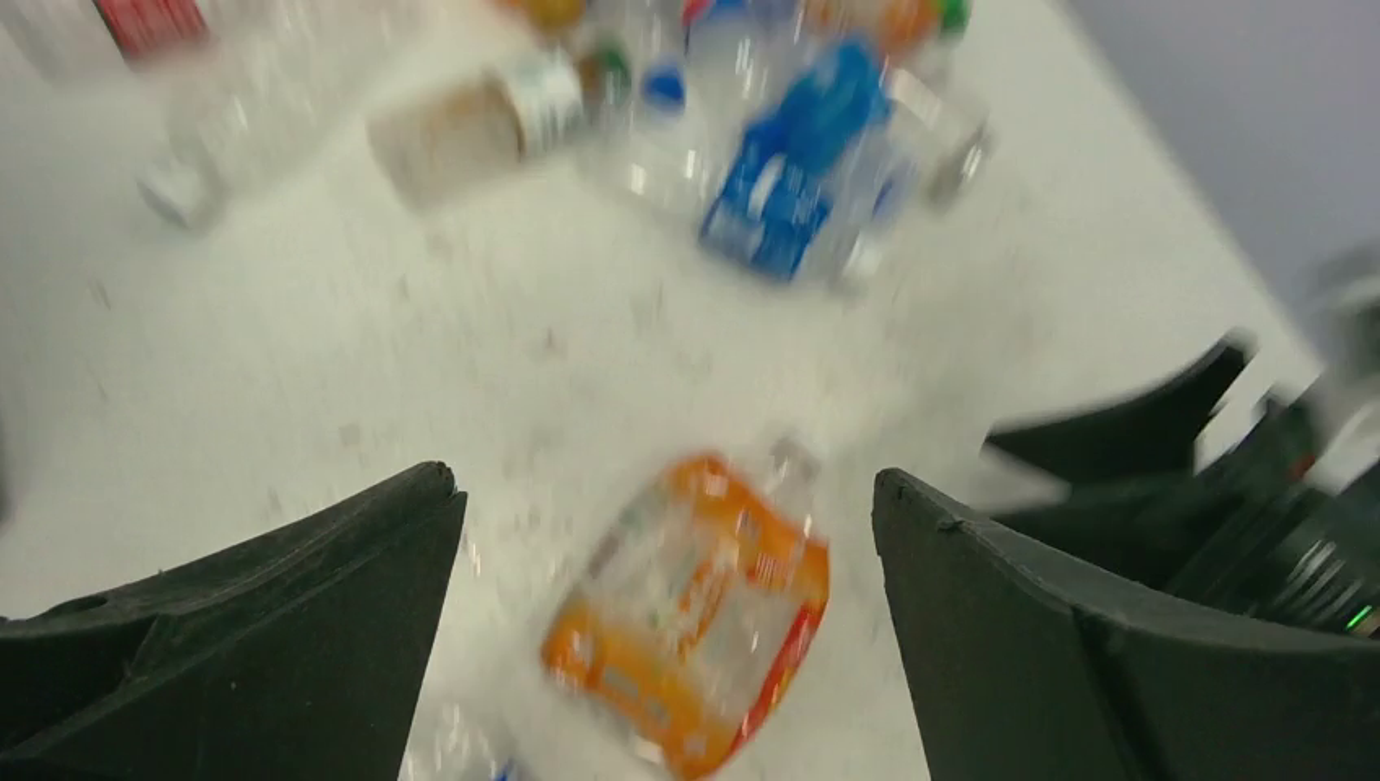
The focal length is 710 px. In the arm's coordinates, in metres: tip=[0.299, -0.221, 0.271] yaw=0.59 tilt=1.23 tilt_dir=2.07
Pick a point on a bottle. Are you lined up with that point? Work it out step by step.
Bottle: pixel (453, 142)
Spot straight below the gripper: (560, 579)
Gap right in the picture ≈ -0.085 m
Gap up in the picture ≈ 0.246 m
Picture right, in the arm's axes = (cos(yaw), sin(yaw)) = (cos(0.59), sin(0.59)) = (0.831, 0.556)
Picture up, in the arm's axes = (-sin(yaw), cos(yaw)) = (-0.556, 0.831)
Move = gap right × picture right + gap up × picture up = -0.085 × (0.831, 0.556) + 0.246 × (-0.556, 0.831) = (-0.207, 0.157) m
Goal = tip + move = (0.299, -0.221) + (-0.207, 0.157) = (0.092, -0.064) m
Length of the move = √((-0.207)² + 0.157²) = 0.260 m
Lined up (within 0.02 m)? 0.260 ≥ 0.02, so no
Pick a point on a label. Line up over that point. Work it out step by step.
Label: pixel (539, 82)
Spot straight below the gripper: (560, 579)
Gap right in the picture ≈ -0.039 m
Gap up in the picture ≈ 0.294 m
Picture right, in the arm's axes = (cos(yaw), sin(yaw)) = (cos(0.59), sin(0.59)) = (0.831, 0.556)
Picture up, in the arm's axes = (-sin(yaw), cos(yaw)) = (-0.556, 0.831)
Move = gap right × picture right + gap up × picture up = -0.039 × (0.831, 0.556) + 0.294 × (-0.556, 0.831) = (-0.196, 0.223) m
Goal = tip + move = (0.299, -0.221) + (-0.196, 0.223) = (0.103, 0.002) m
Length of the move = √((-0.196)² + 0.223²) = 0.297 m
Lined up before moving (within 0.02 m)? 0.297 ≥ 0.02, so no
